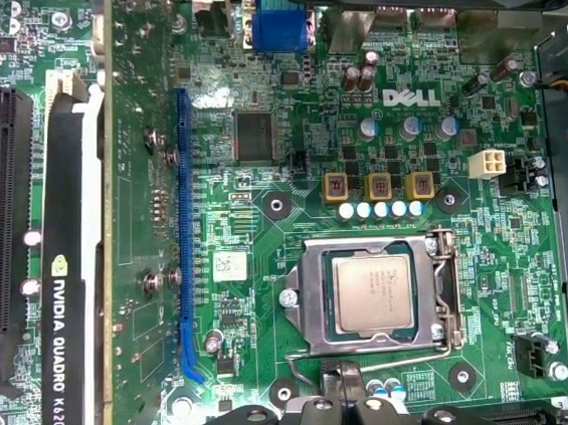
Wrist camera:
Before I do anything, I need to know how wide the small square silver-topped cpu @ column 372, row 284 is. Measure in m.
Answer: 0.031 meters wide.
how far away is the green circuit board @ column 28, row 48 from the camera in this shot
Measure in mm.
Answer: Around 158 millimeters.
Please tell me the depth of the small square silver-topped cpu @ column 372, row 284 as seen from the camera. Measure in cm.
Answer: Around 16.0 centimeters.
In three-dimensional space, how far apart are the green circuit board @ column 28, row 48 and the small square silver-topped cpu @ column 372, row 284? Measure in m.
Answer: Approximately 0.167 meters.
